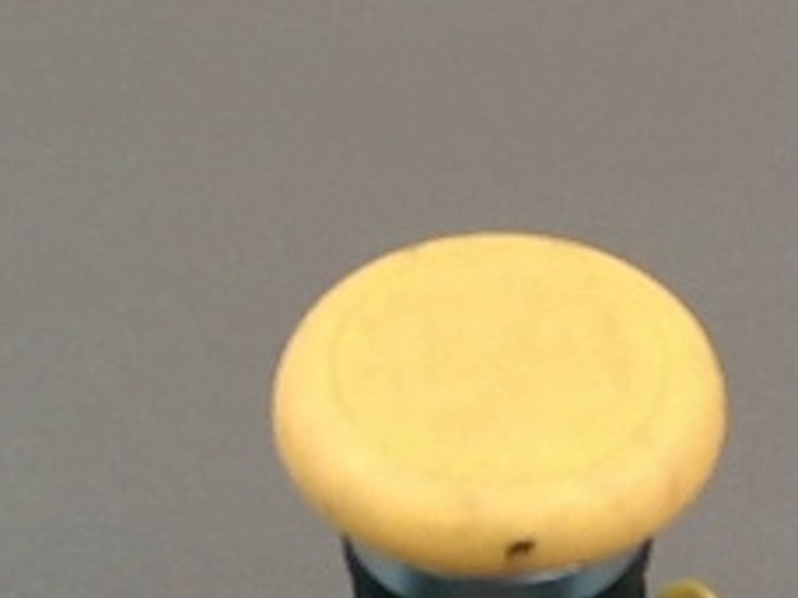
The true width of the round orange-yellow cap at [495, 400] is 0.037 m.
